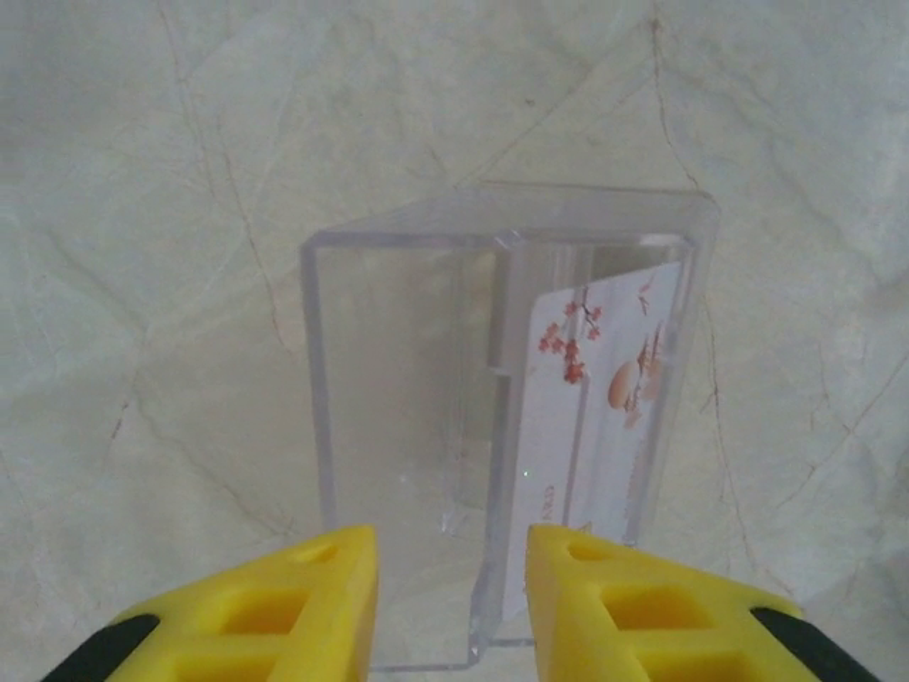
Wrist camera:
### Is the arm lined up on the white flower card at (x=605, y=414), give or take 20 millimetres?
No.

### What forward advance puts the fingertips level with the white flower card at (x=605, y=414), in mm? Reply in plain English.
For the fingertips to be even with the white flower card at (x=605, y=414), the arm must advance 49 millimetres.

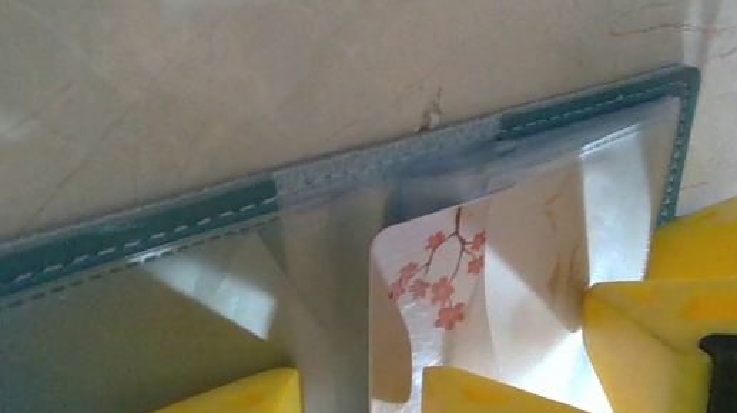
### What forward advance puts the fingertips level with the pale credit card at (x=479, y=267), in mm? Reply in plain English.
For the fingertips to be even with the pale credit card at (x=479, y=267), the arm must advance 15 millimetres.

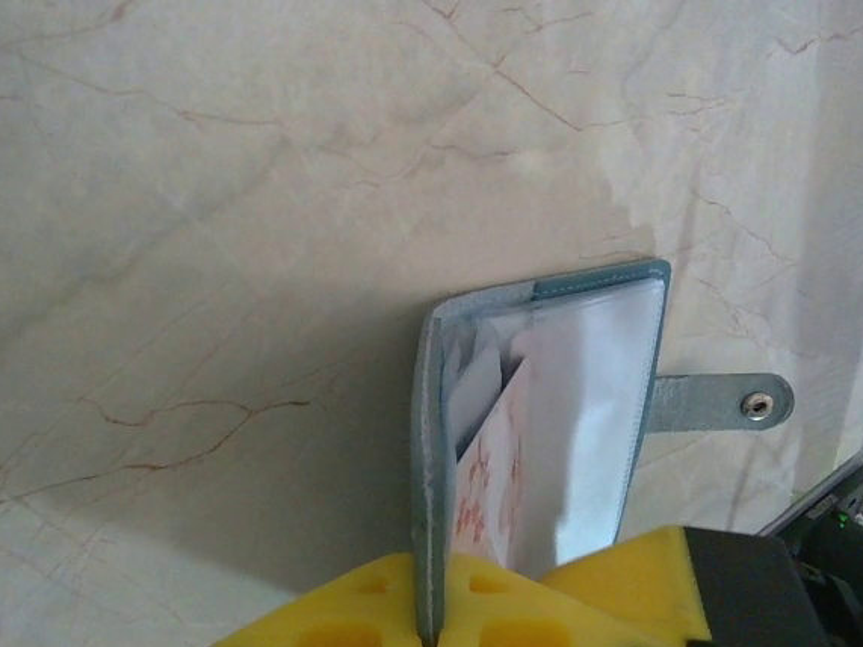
### What forward advance puts the fingertips level with the teal card holder at (x=547, y=289), in mm? Reply in plain English.
For the fingertips to be even with the teal card holder at (x=547, y=289), the arm must advance 72 millimetres.

